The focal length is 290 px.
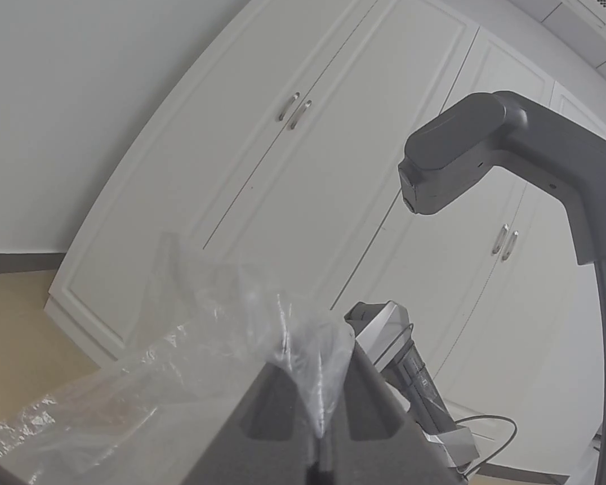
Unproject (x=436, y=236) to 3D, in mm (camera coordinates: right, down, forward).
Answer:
(397, -6, 825)

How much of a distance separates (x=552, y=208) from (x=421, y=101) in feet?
2.028

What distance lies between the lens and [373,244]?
2.711 ft

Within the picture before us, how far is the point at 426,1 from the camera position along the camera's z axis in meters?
0.801

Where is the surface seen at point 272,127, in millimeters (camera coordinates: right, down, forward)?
(-96, -342, 826)

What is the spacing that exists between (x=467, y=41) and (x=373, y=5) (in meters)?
0.383

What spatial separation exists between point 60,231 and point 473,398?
1.615 metres

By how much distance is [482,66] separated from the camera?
80.4 cm

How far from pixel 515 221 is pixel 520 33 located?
1.067 metres

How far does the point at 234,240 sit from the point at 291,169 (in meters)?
0.264

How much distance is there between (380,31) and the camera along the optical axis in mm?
810

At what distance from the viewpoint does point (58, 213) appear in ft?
3.057

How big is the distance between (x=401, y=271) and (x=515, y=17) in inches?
59.41

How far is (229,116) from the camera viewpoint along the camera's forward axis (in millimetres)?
827

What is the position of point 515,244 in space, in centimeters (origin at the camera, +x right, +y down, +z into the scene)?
(69.0, 3.7, 82.4)

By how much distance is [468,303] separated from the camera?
0.828 m

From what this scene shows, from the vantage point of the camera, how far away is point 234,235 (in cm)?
83.4

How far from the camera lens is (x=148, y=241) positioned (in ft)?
2.738
